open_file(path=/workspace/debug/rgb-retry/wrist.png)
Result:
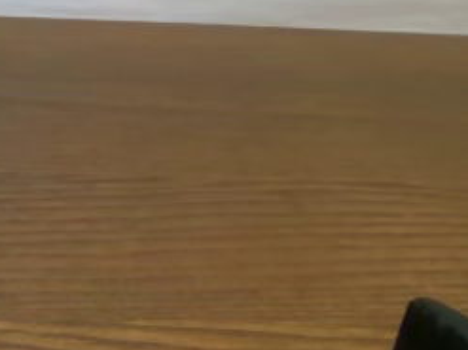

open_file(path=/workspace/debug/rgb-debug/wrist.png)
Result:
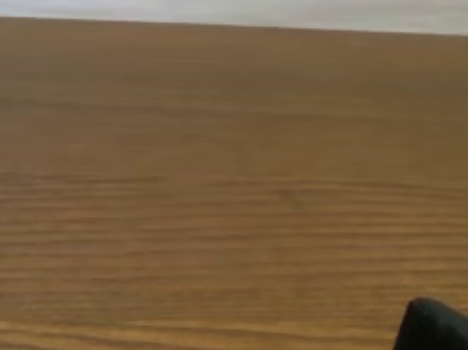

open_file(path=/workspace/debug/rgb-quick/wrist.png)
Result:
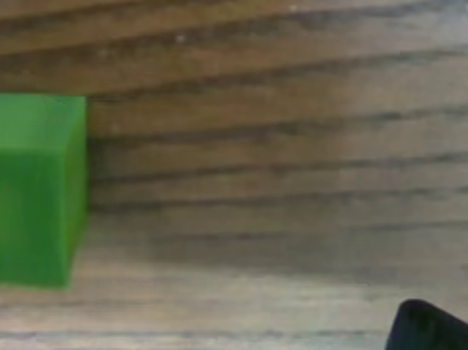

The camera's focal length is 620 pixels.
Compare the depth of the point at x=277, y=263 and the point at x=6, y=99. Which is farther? the point at x=277, y=263
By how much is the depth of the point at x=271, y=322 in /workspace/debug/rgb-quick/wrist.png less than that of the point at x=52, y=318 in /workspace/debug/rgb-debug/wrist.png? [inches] 6.4 in
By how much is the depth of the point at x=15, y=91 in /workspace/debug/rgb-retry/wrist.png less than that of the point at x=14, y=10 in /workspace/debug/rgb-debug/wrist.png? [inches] 4.3 in
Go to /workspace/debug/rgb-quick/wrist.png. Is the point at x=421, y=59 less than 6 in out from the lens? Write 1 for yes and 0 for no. 1
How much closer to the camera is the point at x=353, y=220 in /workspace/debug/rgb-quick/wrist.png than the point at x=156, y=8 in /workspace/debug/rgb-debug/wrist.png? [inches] 18.7 in
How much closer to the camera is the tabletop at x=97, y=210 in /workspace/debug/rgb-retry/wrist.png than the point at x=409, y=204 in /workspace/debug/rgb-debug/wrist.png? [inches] 2.5 in
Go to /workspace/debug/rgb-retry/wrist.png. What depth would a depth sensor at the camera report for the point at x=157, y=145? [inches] approximately 17.4 in
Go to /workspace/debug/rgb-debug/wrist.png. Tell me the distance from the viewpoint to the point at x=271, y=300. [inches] approximately 13.5 in
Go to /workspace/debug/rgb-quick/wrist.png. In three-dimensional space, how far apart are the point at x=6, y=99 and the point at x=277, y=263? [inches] approximately 2.5 in
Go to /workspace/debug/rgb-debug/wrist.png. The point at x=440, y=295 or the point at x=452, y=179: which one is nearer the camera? the point at x=440, y=295
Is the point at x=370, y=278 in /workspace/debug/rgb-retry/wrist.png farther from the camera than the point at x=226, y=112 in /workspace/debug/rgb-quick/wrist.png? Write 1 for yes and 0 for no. 1
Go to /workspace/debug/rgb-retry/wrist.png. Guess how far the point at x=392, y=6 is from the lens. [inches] approximately 25.8 in
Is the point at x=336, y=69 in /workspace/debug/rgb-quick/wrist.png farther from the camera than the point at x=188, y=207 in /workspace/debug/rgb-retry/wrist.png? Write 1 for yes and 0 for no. 0
